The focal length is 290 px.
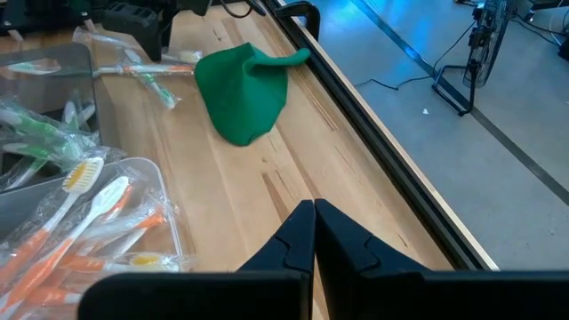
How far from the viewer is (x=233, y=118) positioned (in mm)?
364

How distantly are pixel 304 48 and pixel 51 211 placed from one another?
39.7 cm

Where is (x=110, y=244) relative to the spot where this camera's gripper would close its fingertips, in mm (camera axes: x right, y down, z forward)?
(-139, 42, 95)

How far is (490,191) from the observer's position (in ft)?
4.578

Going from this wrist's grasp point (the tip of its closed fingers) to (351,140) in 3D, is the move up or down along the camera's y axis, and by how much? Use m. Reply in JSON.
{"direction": "up", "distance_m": 0.043}

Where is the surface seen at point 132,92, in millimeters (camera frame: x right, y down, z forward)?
(-224, -95, 405)

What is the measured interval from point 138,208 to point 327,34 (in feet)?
7.337

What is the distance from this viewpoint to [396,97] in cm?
177.3

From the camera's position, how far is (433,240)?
0.991ft

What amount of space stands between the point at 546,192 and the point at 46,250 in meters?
1.884

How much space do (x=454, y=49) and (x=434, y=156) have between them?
3.611 feet

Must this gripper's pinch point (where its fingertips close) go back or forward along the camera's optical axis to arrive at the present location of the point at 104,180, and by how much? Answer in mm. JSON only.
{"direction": "forward", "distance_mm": 110}

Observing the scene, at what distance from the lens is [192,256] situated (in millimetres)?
279

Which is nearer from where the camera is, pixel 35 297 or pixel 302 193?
pixel 35 297

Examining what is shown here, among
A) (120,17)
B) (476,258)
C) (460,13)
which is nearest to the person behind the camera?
(476,258)

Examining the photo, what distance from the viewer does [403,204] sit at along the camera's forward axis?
0.325 meters

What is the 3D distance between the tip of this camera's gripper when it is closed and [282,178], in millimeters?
229

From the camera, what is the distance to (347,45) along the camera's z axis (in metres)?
2.088

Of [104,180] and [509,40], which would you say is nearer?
[104,180]

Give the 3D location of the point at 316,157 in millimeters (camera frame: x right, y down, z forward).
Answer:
(34, -3, 358)

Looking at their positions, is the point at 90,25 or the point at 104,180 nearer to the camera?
the point at 104,180

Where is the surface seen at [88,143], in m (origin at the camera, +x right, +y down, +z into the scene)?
(-0.169, -0.014, 0.240)

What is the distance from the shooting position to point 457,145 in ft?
5.129

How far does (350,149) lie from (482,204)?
1.308 metres

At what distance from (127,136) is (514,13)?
328.9 centimetres

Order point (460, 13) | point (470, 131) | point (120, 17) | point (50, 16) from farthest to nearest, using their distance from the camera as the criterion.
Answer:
point (460, 13)
point (470, 131)
point (50, 16)
point (120, 17)

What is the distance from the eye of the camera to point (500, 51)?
84.88 inches
